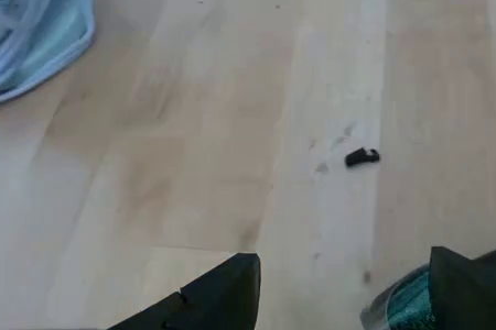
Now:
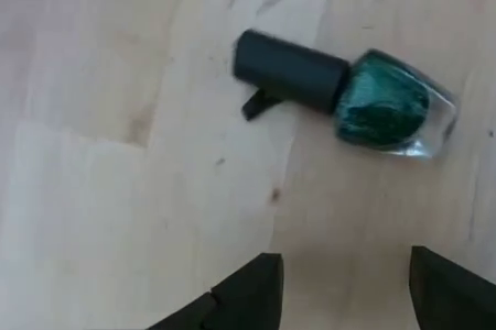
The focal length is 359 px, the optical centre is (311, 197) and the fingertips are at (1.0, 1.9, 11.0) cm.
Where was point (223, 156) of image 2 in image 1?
[318, 251]
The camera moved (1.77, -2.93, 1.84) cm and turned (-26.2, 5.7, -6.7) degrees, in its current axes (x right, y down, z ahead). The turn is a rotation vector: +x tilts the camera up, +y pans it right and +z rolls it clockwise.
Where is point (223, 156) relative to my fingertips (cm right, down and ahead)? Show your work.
Match in image 1: (318, 251)
Lens distortion: small
Without the rotation = (318, 251) rotated by (26.2, -5.7, 6.7) degrees = (285, 81)
Parallax in y = 81 - 156 = -75 px
Pixels from centre = 81 - 197 = -116 px
Depth = (focal length · move down - pixels from centre · move ahead) / parallax = (359 · (-2.93) - (-116) · 1.84) / (-75) = (-1051.87 - (-213.44)) / (-75) = -838.43 / (-75) = 11.2 cm
Right of the camera = (x - centre x) · depth / focal length = (223 - 311) · 11.2 / 359 = -2.7 cm
Down from the camera = (y - centre y) · depth / focal length = (156 - 197) · 11.2 / 359 = -1.3 cm
From the fingertips = (right, down, depth) - fingertips = (-2.7, -1.3, 11.2) - (1.0, 1.9, 11.0) = (-3.7, -3.2, 0.2) cm
Is that point where the fingertips would close? no
